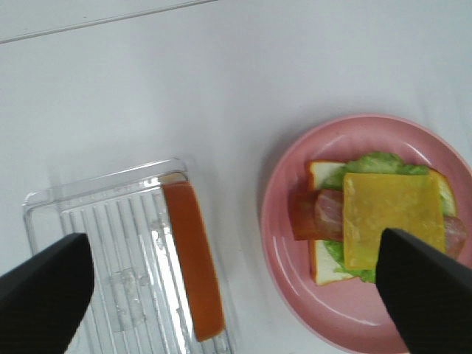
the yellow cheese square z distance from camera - 31.8 centimeters
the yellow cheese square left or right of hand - right
